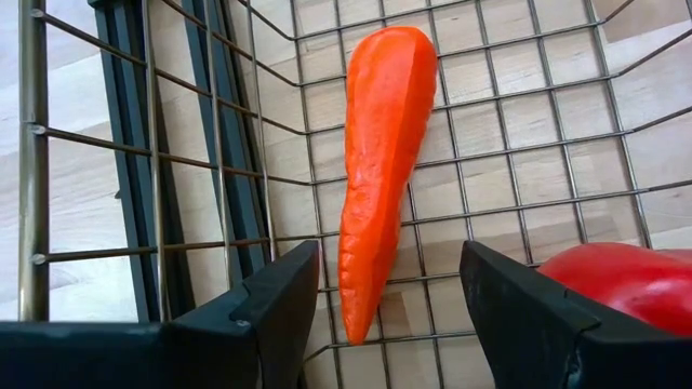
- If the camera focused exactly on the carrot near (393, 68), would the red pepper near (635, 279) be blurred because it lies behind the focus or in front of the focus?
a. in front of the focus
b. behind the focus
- a. in front of the focus
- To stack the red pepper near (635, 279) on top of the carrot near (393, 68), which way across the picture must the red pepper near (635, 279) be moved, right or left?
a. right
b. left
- b. left
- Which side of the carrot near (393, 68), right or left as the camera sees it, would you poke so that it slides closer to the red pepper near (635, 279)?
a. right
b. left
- b. left
